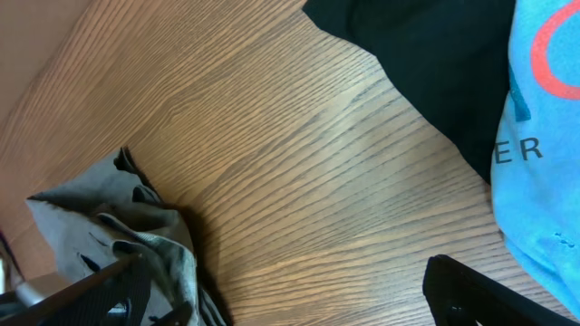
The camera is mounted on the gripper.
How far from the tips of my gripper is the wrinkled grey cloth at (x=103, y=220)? roughly 36.4 centimetres
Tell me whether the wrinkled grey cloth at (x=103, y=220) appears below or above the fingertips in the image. above
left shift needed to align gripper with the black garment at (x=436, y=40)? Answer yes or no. no
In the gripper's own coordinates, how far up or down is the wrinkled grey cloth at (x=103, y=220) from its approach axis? down: 15.1 centimetres
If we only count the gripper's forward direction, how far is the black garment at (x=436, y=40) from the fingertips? roughly 14.7 centimetres
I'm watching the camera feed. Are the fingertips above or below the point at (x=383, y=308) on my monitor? above
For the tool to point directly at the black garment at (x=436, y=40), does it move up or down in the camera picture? up
